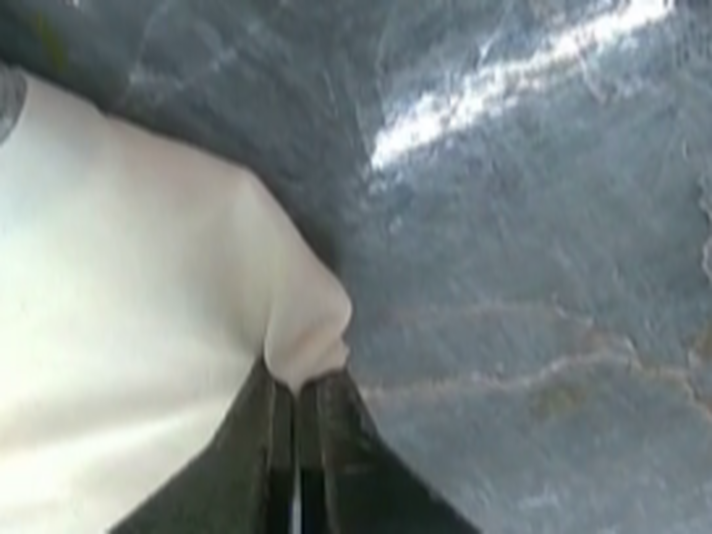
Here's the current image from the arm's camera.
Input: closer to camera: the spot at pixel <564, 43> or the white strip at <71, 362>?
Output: The spot at pixel <564, 43>.
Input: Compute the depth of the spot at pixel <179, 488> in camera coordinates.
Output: Roughly 9.6cm.
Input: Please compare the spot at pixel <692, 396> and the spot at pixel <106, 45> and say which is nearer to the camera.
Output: The spot at pixel <106, 45>.
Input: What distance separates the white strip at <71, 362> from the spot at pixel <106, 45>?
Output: Roughly 4.6cm.
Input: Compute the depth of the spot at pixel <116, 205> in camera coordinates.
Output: Roughly 11.5cm.
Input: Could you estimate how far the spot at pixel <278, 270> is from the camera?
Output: Roughly 12.8cm.
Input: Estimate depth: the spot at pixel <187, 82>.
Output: Roughly 11.0cm.
